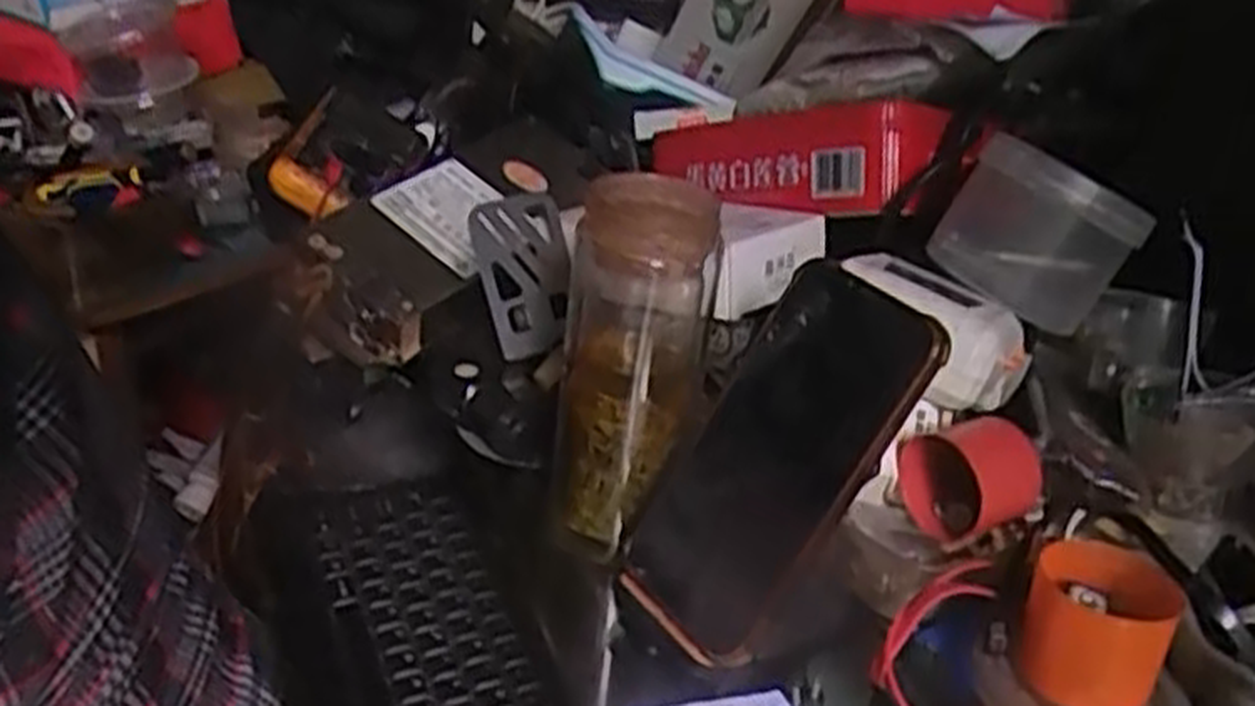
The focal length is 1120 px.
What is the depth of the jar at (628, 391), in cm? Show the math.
Edges: (661, 175), (596, 561)
Real size ≈ 17.7 cm
Size in the image = sqrt((661 - 596)^2 + (561 - 175)^2) = 391 px
Distance = focal length * real size / size in the image = 1120 * 17.7 / 391 = 50.7 cm
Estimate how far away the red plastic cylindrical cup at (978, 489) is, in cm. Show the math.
Edges: (896, 481), (1043, 481)
Real size ≈ 6.1 cm
Size in the image = 1043 - 896 = 147 px
Distance = focal length * real size / size in the image = 1120 * 6.1 / 147 = 46.5 cm
